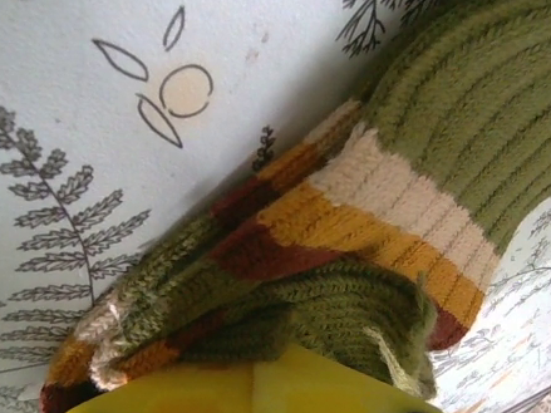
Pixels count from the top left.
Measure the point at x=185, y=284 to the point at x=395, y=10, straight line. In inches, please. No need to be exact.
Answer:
2
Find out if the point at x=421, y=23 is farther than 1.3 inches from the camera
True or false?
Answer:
true
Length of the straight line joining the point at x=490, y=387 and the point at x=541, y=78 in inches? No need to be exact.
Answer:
13
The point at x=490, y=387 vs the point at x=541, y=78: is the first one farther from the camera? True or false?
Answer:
true
